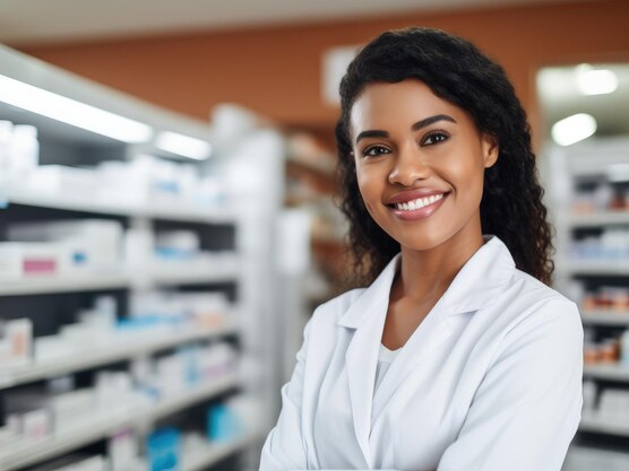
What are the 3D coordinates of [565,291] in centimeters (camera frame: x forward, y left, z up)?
(430, -173, -39)

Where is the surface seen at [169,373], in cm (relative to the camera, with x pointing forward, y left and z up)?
(366, 85, -81)

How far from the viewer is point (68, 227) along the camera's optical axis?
9.68 feet

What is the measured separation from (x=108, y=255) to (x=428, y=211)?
7.45 feet

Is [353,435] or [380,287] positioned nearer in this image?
[353,435]

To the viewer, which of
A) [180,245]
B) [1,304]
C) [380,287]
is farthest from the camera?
[180,245]

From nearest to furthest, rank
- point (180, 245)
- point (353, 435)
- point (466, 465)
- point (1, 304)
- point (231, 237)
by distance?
point (466, 465) → point (353, 435) → point (1, 304) → point (180, 245) → point (231, 237)

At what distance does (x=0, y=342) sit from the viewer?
8.08ft

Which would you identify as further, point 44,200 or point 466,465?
point 44,200

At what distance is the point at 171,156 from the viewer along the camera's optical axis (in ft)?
13.3

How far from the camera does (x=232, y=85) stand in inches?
232

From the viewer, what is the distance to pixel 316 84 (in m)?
5.64

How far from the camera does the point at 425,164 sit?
123 centimetres

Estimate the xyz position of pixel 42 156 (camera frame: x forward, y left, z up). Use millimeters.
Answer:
(2743, 1196, 348)

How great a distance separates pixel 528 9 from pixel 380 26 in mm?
1264

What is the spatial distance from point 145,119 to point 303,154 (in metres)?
2.46

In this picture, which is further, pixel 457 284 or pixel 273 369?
pixel 273 369

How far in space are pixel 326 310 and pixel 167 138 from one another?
2.57 metres

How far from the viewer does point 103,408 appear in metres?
3.12

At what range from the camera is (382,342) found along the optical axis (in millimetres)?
1423

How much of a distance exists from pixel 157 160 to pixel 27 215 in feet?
3.87

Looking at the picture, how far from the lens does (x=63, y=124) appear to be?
9.54 feet

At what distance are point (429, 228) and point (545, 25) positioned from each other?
4.65 meters
